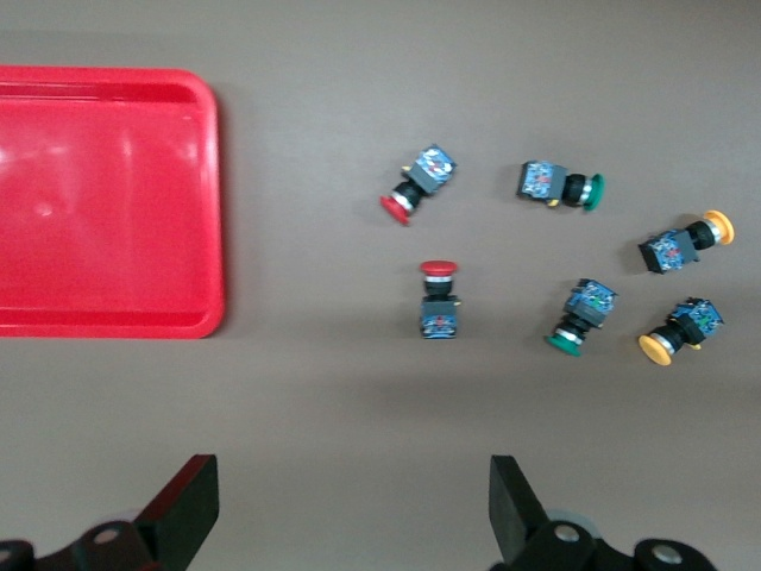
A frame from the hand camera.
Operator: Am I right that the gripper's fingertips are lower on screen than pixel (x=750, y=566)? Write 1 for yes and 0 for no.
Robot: 0.
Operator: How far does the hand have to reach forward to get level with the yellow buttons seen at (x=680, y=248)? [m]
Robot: It's 0.309 metres.
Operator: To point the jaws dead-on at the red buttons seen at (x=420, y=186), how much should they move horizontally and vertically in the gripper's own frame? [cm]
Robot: It's 4.5 centimetres to the right and 13.9 centimetres up.
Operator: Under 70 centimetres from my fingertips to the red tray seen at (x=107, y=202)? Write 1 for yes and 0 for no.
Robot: 1
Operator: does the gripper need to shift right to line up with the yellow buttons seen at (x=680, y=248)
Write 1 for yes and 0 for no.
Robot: 1
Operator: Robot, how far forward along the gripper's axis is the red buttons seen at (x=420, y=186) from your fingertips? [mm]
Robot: About 299 millimetres.
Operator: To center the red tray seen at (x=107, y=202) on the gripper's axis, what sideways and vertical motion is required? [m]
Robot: In the tool frame, pointing the fingers straight at the red tray seen at (x=107, y=202) calls for a shift of 0.279 metres to the left and 0.126 metres up.
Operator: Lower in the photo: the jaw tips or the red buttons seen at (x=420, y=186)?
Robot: In the photo, the jaw tips appear lower than the red buttons seen at (x=420, y=186).
